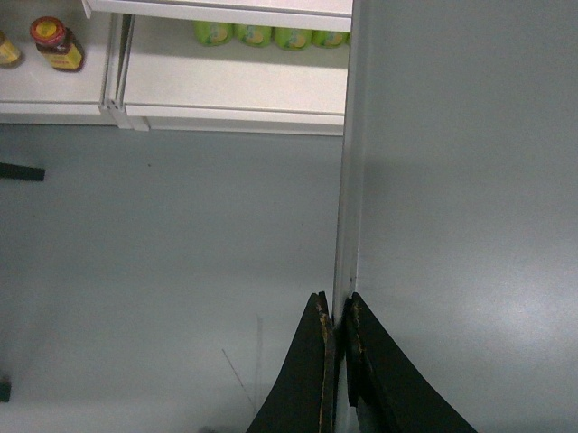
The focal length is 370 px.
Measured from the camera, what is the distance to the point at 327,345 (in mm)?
81

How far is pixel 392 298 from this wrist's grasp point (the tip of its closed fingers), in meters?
0.021

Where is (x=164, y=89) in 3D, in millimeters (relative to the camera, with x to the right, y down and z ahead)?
(-316, -323, 867)

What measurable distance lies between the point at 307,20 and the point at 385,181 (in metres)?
0.654

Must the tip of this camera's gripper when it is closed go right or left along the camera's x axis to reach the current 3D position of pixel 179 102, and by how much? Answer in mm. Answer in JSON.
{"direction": "left", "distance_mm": 286}

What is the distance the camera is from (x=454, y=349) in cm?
10.9

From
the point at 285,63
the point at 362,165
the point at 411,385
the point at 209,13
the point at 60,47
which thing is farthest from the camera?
the point at 285,63

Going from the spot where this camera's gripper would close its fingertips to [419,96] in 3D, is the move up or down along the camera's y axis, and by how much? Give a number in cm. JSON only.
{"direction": "up", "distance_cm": 6.4}

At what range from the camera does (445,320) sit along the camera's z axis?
108 millimetres

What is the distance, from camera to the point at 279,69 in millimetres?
902

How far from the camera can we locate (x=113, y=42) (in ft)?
2.807

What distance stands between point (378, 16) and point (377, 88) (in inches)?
1.07

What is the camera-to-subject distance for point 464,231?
0.113 meters

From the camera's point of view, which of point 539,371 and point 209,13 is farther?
point 209,13

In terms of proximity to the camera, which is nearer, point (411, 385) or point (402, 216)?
point (411, 385)

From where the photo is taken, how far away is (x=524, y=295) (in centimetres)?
11.2

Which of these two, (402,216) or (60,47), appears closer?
(402,216)

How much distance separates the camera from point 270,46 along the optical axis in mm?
906

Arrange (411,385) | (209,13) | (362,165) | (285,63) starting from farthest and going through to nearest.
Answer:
(285,63)
(209,13)
(362,165)
(411,385)

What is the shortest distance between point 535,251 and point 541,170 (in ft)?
0.091

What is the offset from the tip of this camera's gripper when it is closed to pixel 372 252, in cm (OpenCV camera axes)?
(1.4, -1.4, 1.1)

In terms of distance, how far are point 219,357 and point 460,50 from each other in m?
0.866

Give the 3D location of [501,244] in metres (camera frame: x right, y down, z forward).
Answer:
(0.064, 0.006, 0.113)

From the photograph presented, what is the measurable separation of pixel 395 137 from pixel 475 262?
45mm

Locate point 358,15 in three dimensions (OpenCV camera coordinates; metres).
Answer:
(0.020, -0.068, 0.118)

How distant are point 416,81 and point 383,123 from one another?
17 mm

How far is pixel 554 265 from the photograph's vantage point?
0.375 feet
